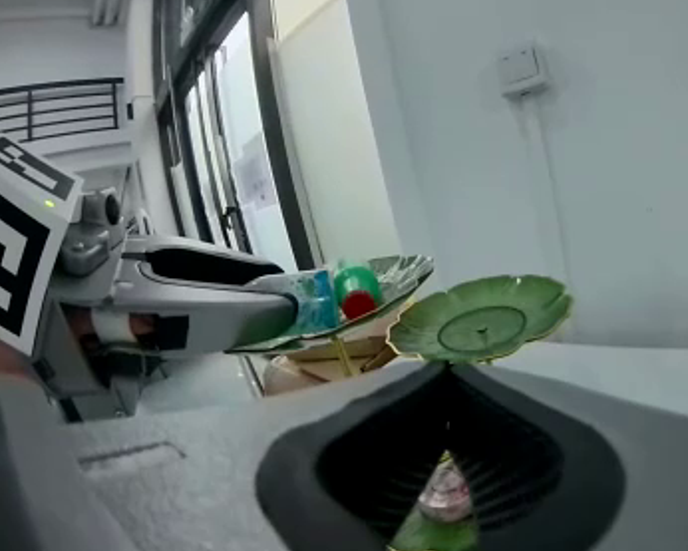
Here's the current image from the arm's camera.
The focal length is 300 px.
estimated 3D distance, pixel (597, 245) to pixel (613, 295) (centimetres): 10.3
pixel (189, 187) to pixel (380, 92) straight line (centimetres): 265.4
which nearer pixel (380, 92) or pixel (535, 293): pixel (535, 293)
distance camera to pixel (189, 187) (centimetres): 274.6
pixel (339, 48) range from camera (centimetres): 105.2
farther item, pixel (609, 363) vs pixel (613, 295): pixel (613, 295)
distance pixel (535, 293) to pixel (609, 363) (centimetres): 21.4
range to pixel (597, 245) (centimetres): 39.9
